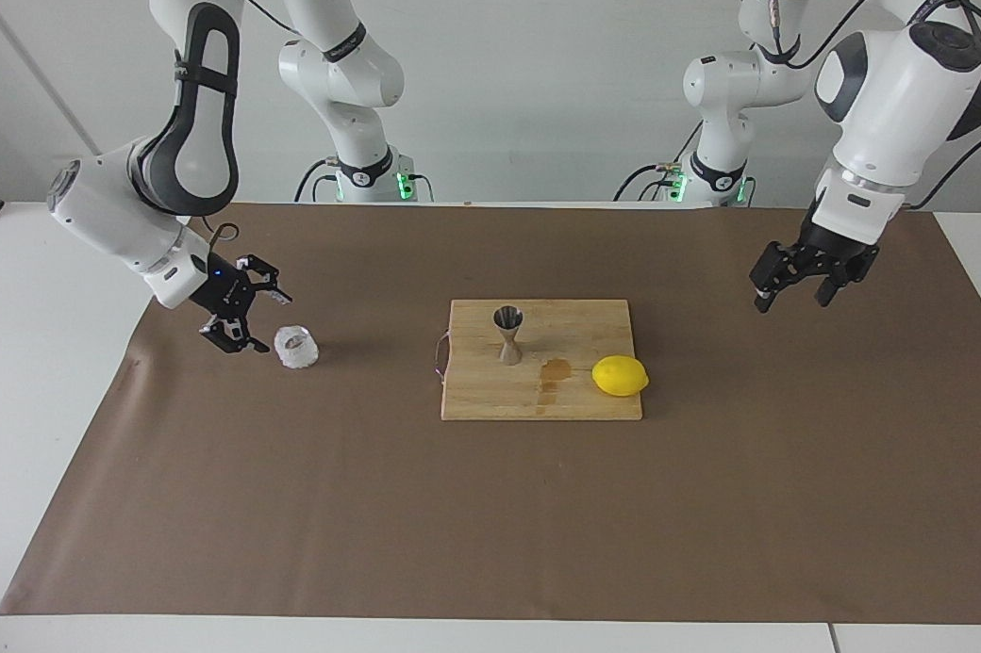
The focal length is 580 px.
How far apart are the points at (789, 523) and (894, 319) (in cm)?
47.9
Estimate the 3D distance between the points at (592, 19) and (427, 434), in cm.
120.9
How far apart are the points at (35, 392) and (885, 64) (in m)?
1.29
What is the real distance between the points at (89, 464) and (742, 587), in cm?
99.9
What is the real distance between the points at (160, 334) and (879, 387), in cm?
127.2
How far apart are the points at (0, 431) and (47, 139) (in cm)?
133.6
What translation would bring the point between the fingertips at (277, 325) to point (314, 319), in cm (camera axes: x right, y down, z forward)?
1.1, -0.8, 13.2
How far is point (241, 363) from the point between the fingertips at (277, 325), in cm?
14.0
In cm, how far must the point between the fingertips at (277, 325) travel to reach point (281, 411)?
14.5
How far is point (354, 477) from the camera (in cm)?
89.7
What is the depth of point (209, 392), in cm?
97.8
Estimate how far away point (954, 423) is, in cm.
96.6
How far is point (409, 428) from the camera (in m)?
0.94
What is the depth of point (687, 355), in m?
1.03
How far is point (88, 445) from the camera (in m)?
0.92
